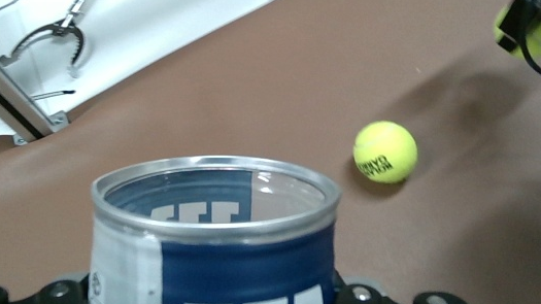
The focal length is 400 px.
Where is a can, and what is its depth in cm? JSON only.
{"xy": [213, 252], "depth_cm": 8.5}
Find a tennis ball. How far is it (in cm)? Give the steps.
Position in the image: (384, 149)
Opposite edges: (352, 152), (416, 152)
Size in pixels = 416 − 352 = 64 px
True size ≈ 6.8 cm
Depth = focal length × true size / size in pixels = 400 × 6.8 / 64 = 42.5 cm
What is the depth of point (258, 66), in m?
0.605
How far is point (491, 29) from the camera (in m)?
0.581
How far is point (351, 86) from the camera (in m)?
0.559
